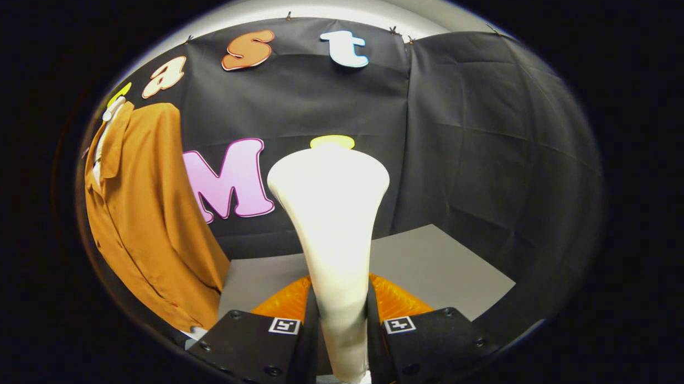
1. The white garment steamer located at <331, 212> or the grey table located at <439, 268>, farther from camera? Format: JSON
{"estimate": "grey table"}
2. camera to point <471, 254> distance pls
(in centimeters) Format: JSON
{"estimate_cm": 28.8}
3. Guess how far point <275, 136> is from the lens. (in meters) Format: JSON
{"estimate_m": 0.579}
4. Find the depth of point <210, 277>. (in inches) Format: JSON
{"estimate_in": 8.5}
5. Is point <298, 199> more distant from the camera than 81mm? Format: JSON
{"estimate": true}
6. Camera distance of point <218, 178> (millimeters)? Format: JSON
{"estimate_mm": 506}
